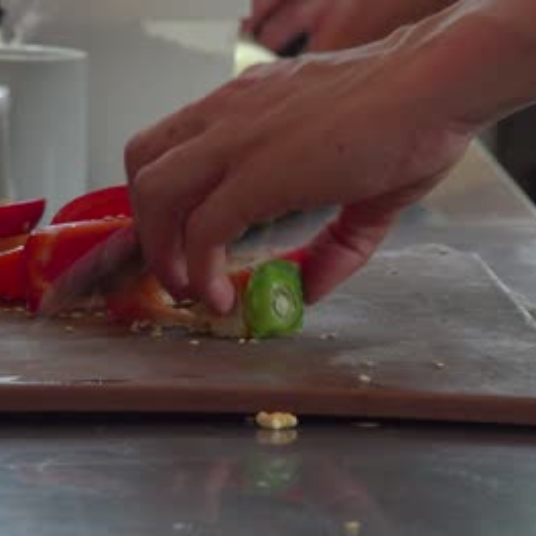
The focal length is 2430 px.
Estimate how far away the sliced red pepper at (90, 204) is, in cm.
124.5
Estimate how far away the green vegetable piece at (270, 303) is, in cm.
113.4
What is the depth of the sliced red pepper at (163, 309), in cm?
114.1
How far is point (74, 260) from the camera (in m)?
1.192
